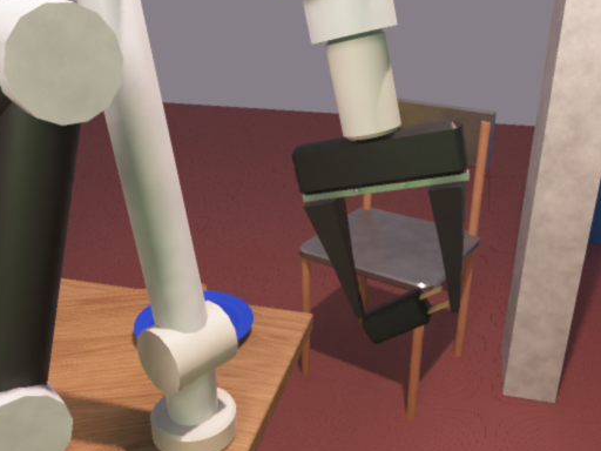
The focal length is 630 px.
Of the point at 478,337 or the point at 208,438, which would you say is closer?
the point at 208,438

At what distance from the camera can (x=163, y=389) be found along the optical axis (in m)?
0.700

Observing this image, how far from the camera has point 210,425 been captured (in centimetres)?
72.8

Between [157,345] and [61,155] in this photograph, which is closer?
[61,155]

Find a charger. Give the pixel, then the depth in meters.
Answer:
[399, 315], 0.470 meters

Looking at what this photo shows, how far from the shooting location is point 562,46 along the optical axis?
5.082 feet

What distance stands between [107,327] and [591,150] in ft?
4.198

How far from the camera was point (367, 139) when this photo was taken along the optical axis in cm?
43.9

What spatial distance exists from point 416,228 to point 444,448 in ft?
2.198

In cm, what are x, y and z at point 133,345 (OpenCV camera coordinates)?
(-24.8, 17.8, 93.5)

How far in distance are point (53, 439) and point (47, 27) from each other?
31.4 centimetres

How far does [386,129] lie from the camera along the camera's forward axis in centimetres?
42.7

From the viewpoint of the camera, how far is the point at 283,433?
1828 millimetres

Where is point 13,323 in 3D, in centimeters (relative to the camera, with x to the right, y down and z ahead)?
(-21.2, 7.2, 46.6)

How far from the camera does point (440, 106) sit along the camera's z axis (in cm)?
191.5

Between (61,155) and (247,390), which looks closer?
(61,155)

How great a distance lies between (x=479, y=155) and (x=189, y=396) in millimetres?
1402

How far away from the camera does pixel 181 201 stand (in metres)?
0.669
